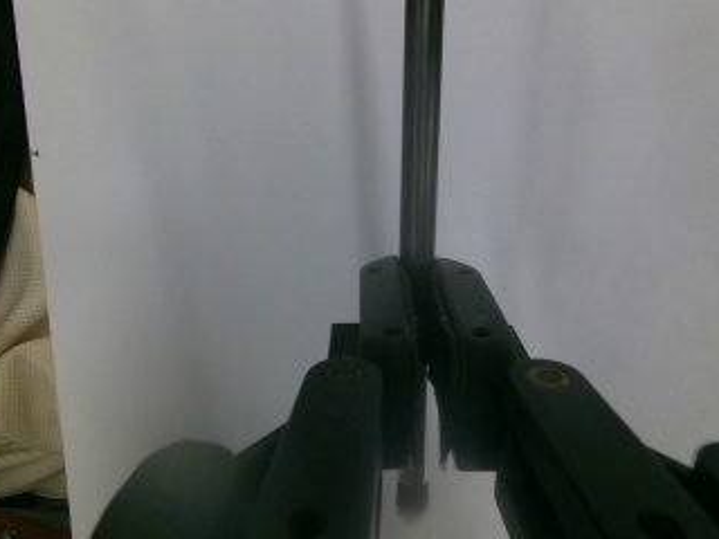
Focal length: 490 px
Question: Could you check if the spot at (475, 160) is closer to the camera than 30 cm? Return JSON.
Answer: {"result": true}

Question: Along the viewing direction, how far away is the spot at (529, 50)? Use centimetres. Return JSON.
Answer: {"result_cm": 15.4}

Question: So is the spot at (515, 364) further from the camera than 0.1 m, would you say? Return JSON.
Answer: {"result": false}

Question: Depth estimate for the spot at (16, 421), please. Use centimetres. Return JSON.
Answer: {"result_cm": 23.2}

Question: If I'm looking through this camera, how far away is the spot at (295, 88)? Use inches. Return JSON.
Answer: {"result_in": 6.3}

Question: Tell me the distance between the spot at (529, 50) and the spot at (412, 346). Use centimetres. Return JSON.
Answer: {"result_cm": 12.2}

